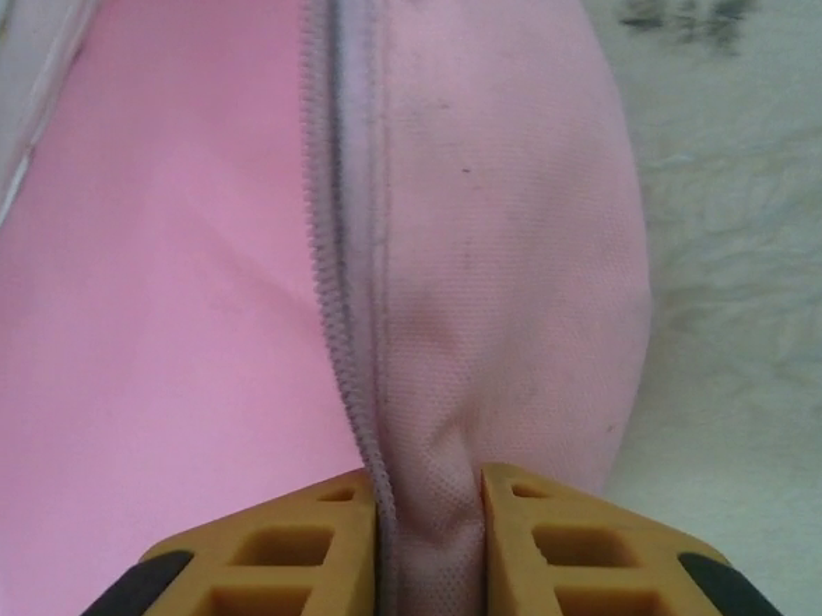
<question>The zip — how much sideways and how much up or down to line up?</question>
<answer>12 mm to the left, 36 mm up</answer>
